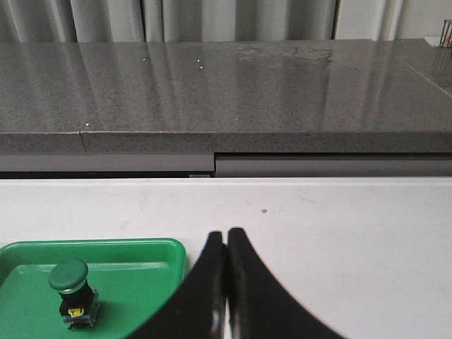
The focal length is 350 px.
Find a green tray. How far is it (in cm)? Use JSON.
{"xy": [135, 273], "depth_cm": 45.0}
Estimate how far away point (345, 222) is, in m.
0.53
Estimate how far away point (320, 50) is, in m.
0.97
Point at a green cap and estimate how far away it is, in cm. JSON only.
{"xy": [69, 273], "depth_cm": 36.1}
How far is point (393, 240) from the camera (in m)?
0.49
